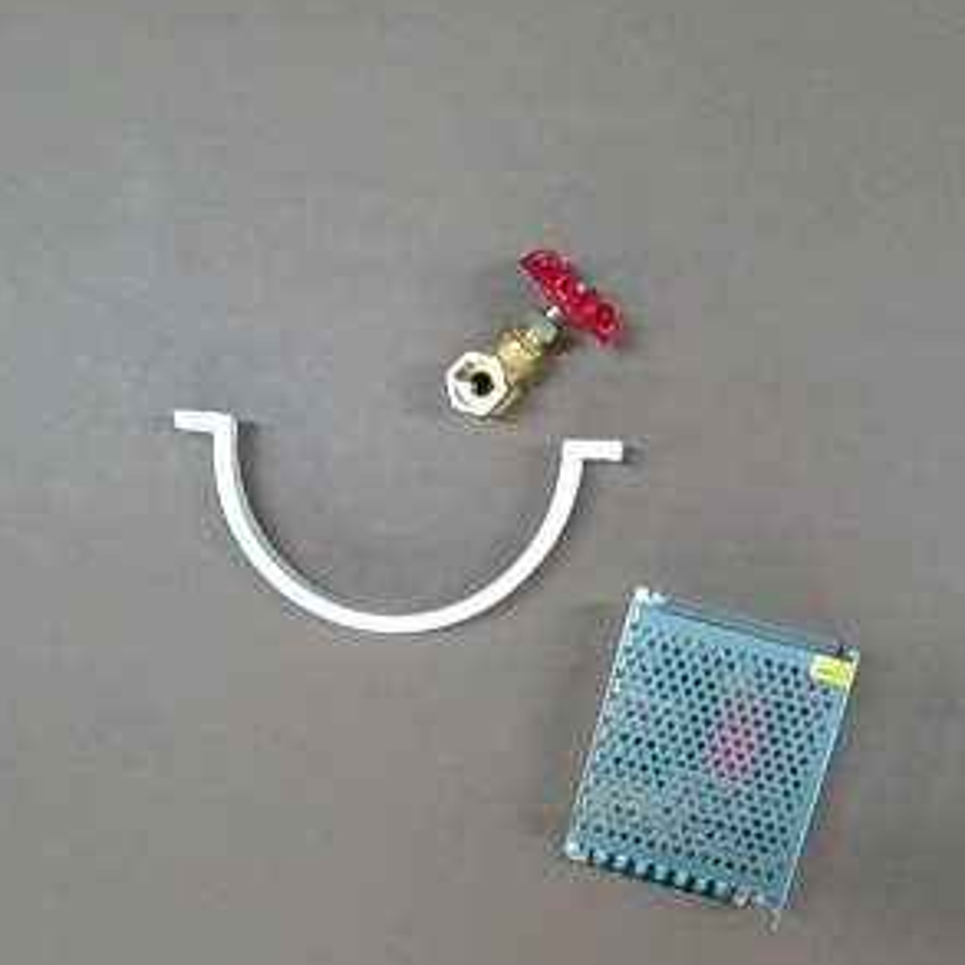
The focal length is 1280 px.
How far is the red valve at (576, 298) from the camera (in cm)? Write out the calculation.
Actual size ≈ 4.9 cm
Edge pixels: (528, 254), (615, 335)
Apparent size = √((615 − 528)² + (335 − 254)²) = 119 px
Depth = focal length × actual size / apparent size = 1280 × 4.9 / 119 = 52.7 cm
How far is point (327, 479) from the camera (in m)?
0.58
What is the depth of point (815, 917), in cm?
60.4
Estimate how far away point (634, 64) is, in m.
0.56
